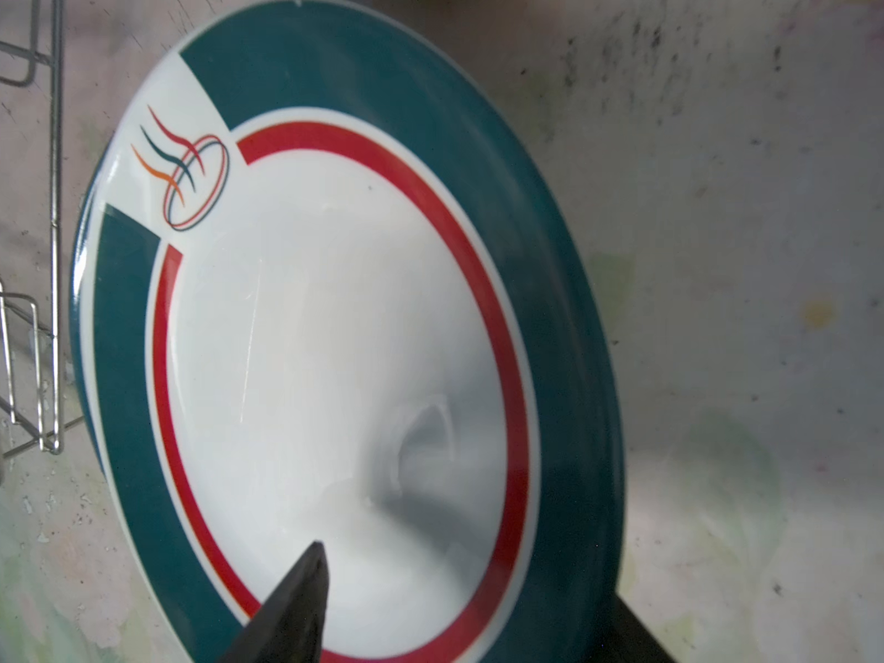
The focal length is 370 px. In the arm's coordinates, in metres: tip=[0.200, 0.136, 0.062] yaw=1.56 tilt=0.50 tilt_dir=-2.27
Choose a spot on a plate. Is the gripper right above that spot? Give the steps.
Plate: pixel (338, 343)
Spot straight below the gripper: (483, 468)
Gap right in the picture ≈ -0.042 m
Gap up in the picture ≈ 0.046 m
Picture right, in the arm's axes = (cos(yaw), sin(yaw)) = (cos(1.56), sin(1.56)) = (0.011, 1.000)
Picture up, in the arm's axes = (-sin(yaw), cos(yaw)) = (-1.000, 0.011)
Move = gap right × picture right + gap up × picture up = -0.042 × (0.011, 1.000) + 0.046 × (-1.000, 0.011) = (-0.046, -0.041) m
Target = tip + move = (0.200, 0.136) + (-0.046, -0.041) = (0.154, 0.095) m
Distance to move = √((-0.046)² + (-0.041)²) = 0.062 m
Lined up (within 0.02 m)? 0.062 ≥ 0.02, so no
